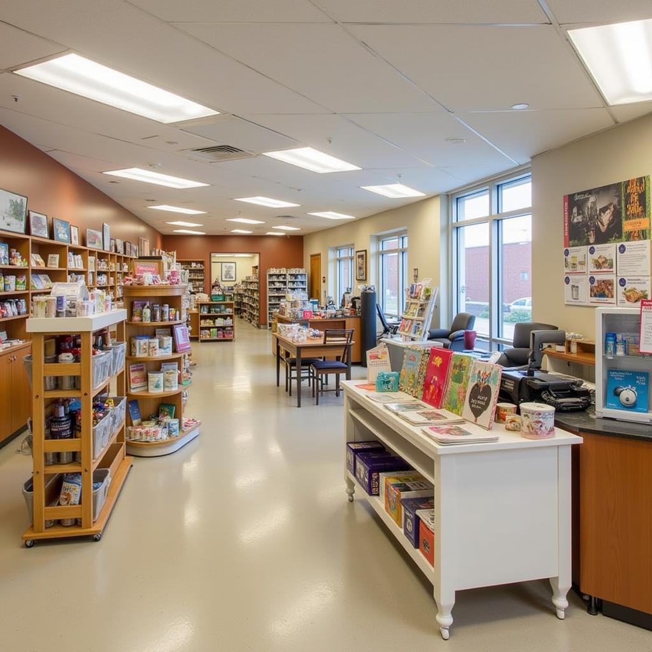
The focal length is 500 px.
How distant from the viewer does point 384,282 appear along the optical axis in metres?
12.1

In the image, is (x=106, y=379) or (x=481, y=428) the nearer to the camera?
(x=481, y=428)

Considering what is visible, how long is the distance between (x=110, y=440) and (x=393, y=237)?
29.6ft

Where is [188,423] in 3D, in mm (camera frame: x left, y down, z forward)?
(1481, 1044, 5320)

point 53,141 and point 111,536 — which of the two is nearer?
point 111,536

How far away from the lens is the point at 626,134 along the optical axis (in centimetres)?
482

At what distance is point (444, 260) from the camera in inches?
351

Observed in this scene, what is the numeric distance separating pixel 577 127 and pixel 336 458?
4.07 meters

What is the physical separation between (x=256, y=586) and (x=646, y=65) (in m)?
4.38

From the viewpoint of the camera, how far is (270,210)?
11.1m

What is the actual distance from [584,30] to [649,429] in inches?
97.0

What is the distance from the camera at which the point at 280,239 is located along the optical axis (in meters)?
17.5

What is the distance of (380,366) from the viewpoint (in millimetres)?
3559

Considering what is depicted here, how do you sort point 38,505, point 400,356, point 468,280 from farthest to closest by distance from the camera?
point 468,280, point 400,356, point 38,505

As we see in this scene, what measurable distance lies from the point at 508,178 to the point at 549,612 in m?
6.18

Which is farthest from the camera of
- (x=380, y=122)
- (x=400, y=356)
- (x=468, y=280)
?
(x=468, y=280)

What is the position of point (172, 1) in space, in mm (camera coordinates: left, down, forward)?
(848, -1797, 2742)

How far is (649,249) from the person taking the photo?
4.59m

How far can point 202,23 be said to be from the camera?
2.97m

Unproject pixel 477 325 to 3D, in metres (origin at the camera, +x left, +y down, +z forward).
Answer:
(-2.58, -0.01, 8.42)

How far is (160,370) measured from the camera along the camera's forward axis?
16.2 feet

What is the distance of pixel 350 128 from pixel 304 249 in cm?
1271
